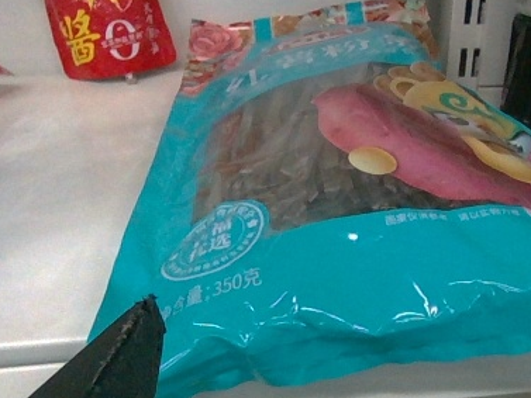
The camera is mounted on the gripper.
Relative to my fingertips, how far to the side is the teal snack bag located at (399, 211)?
1.3 cm to the right.
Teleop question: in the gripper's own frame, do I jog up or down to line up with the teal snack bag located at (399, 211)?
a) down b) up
a) down
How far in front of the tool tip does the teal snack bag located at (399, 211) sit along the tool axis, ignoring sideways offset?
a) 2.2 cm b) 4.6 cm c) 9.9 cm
c) 9.9 cm
